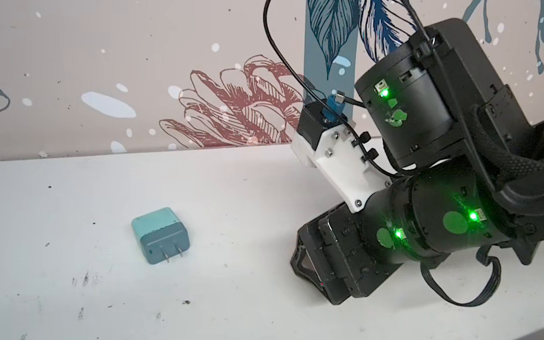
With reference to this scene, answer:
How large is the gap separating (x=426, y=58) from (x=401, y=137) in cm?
4.2

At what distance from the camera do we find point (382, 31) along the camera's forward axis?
1.770 feet

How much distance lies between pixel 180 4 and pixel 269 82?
0.15 meters

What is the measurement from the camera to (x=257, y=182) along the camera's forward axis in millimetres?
471

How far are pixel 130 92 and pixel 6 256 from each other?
24.8 centimetres

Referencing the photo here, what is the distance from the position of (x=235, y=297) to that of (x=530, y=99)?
0.67 meters

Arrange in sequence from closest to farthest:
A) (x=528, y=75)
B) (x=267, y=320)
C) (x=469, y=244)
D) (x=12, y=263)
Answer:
1. (x=469, y=244)
2. (x=267, y=320)
3. (x=12, y=263)
4. (x=528, y=75)

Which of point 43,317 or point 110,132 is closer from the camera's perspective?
point 43,317

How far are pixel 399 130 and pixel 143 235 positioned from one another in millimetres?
261

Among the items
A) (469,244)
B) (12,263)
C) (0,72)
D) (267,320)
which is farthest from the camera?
(0,72)

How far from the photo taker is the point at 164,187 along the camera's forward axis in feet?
1.51

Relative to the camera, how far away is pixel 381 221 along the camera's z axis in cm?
24.4

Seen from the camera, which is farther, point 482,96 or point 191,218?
point 191,218

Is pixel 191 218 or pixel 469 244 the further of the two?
pixel 191 218

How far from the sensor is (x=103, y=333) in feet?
0.98

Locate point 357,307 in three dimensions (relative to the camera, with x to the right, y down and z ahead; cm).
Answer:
(8.0, 11.9, 30.5)

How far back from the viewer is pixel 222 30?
1.683 feet

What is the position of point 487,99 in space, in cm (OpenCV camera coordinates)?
(11.7, -3.6, 17.5)

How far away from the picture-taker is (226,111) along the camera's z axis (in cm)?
56.4

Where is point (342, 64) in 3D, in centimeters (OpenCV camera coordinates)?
(11.5, -15.5, 55.5)

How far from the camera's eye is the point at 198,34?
1.680 feet

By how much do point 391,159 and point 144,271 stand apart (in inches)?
10.11

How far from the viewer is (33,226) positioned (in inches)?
15.93
